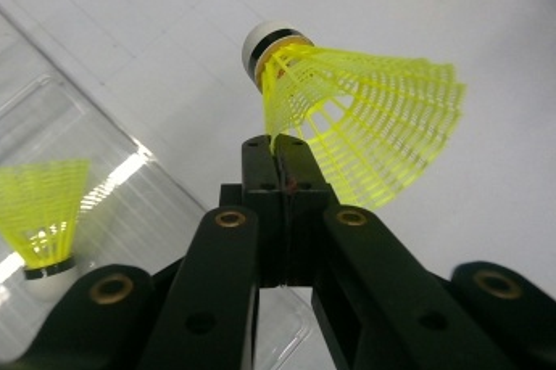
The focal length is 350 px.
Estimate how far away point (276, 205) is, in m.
0.089
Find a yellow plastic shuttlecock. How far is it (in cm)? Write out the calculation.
Pixel: (26, 197)
Opposite edges: (22, 166), (36, 296)
Apparent size = sqrt((36 - 22)^2 + (296 - 166)^2) = 131 px
True size ≈ 7.4 cm
Distance from the camera = focal length * true size / apparent size = 350 * 7.4 / 131 = 19.8 cm
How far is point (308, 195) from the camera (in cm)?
8.7
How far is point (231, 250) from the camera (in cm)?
6.9
